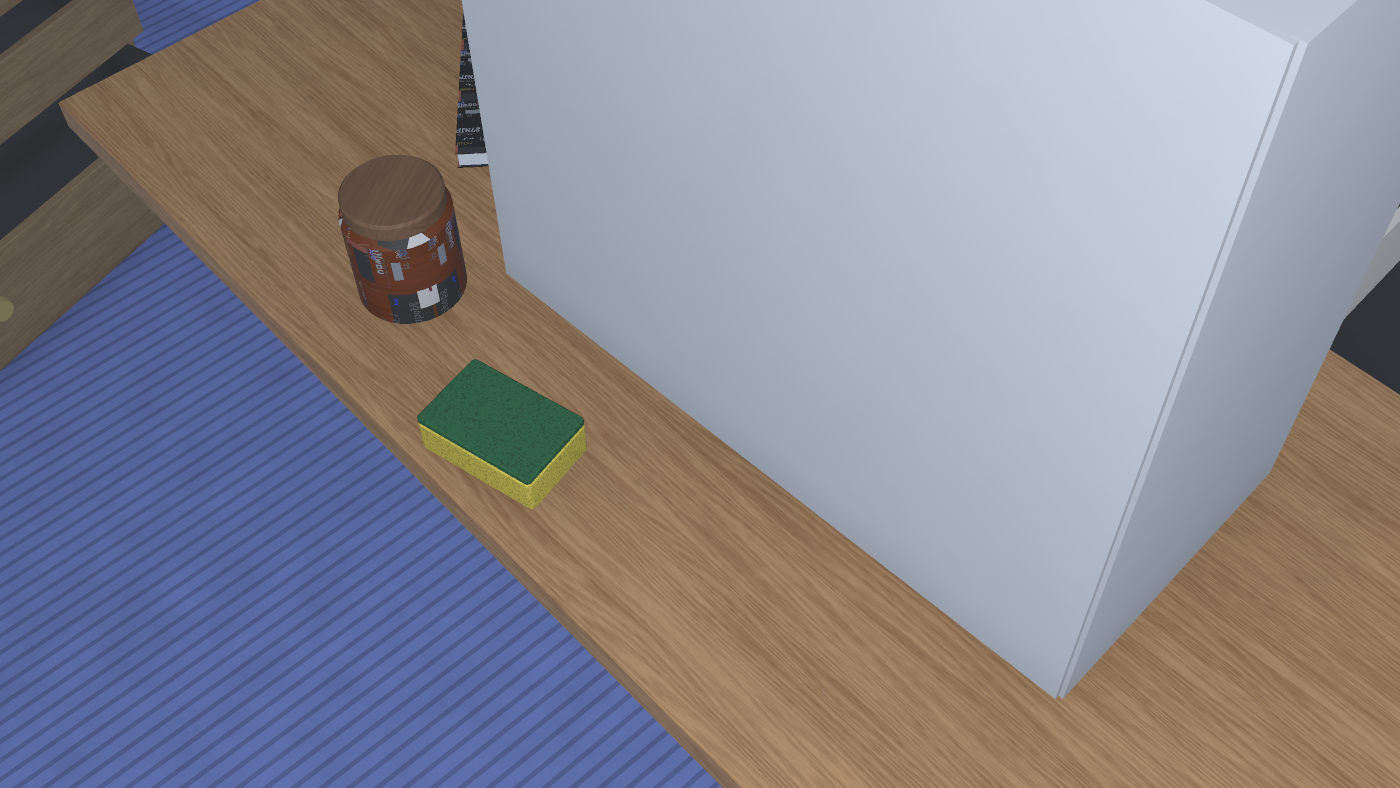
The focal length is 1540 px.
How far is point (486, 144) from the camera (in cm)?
106.6
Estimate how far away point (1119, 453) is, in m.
0.758
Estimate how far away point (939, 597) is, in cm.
97.6
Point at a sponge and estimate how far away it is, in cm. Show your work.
Pixel: (503, 433)
Edge pixels: (438, 394), (567, 469)
Apparent size = √((567 - 438)² + (469 - 394)²) = 149 px
Actual size ≈ 10.4 cm
Depth = focal length × actual size / apparent size = 1540 × 10.4 / 149 = 107.5 cm
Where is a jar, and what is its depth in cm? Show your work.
Pixel: (402, 239)
Edge pixels: (381, 157), (425, 320)
Apparent size = √((425 - 381)² + (320 - 157)²) = 169 px
Actual size ≈ 12.1 cm
Depth = focal length × actual size / apparent size = 1540 × 12.1 / 169 = 110.3 cm
